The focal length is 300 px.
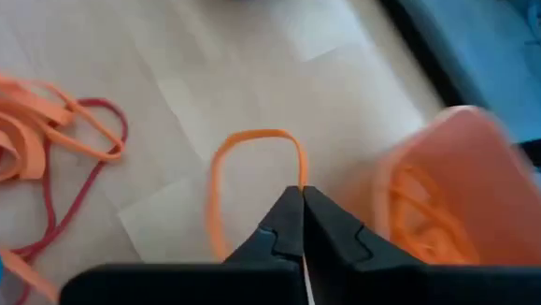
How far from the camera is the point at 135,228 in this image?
141 mm

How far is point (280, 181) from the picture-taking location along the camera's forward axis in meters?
0.17

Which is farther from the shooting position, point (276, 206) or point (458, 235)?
point (458, 235)

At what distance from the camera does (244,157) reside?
6.70 inches

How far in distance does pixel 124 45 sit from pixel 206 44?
45 millimetres

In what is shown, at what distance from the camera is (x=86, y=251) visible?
0.430ft

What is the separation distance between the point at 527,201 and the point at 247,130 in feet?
0.56

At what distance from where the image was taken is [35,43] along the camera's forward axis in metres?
0.15

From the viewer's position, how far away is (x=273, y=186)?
0.17 meters

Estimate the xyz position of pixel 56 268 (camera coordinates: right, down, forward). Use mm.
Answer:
(-90, 49, 125)

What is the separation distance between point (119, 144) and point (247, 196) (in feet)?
0.23

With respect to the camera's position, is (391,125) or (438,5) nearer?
(391,125)

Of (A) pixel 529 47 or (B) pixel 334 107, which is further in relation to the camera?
(A) pixel 529 47

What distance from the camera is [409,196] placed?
0.20 metres

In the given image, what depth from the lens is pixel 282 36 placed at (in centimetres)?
20.4

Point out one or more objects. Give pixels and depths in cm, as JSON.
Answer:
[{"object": "orange basket", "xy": [457, 202], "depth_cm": 20.1}]

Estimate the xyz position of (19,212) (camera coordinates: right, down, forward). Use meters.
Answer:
(-0.106, 0.025, 0.126)

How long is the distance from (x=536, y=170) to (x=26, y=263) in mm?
353
